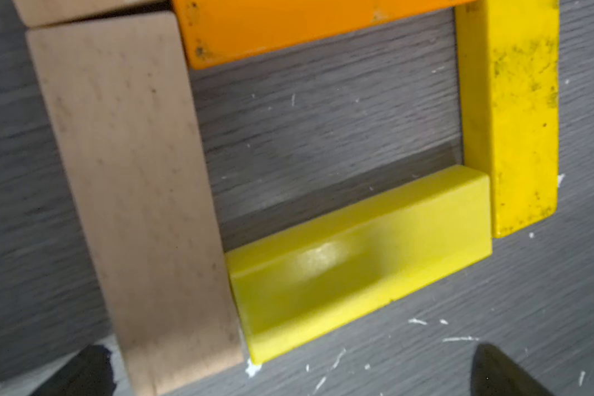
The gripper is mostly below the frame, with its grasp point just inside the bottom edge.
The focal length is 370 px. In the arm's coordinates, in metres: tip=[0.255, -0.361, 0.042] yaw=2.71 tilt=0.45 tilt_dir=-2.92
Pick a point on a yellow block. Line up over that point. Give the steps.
Yellow block: pixel (321, 273)
Spot straight below the gripper: (266, 340)
Offset right in the image ≈ 0.018 m
Offset up in the image ≈ 0.016 m
Image right, in the arm's axes = (cos(yaw), sin(yaw)) = (cos(2.71), sin(2.71)) = (-0.908, 0.418)
Image up, in the arm's axes = (-sin(yaw), cos(yaw)) = (-0.418, -0.908)
Move = offset right × image right + offset up × image up = 0.018 × (-0.908, 0.418) + 0.016 × (-0.418, -0.908) = (-0.023, -0.007) m
Target = tip + move = (0.255, -0.361) + (-0.023, -0.007) = (0.232, -0.368) m
Length of the move = √((-0.023)² + (-0.007)²) = 0.024 m
Lined up before moving (within 0.02 m)? 0.024 ≥ 0.02, so no
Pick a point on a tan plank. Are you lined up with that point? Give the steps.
Tan plank: pixel (110, 67)
Spot straight below the gripper: (266, 340)
Offset right in the image ≈ -0.034 m
Offset up in the image ≈ 0.070 m
Image right, in the arm's axes = (cos(yaw), sin(yaw)) = (cos(2.71), sin(2.71)) = (-0.908, 0.418)
Image up, in the arm's axes = (-sin(yaw), cos(yaw)) = (-0.418, -0.908)
Move = offset right × image right + offset up × image up = -0.034 × (-0.908, 0.418) + 0.070 × (-0.418, -0.908) = (0.002, -0.078) m
Target = tip + move = (0.255, -0.361) + (0.002, -0.078) = (0.257, -0.439) m
Length of the move = √(0.002² + (-0.078)²) = 0.078 m
Lined up (within 0.02 m)? 0.078 ≥ 0.02, so no
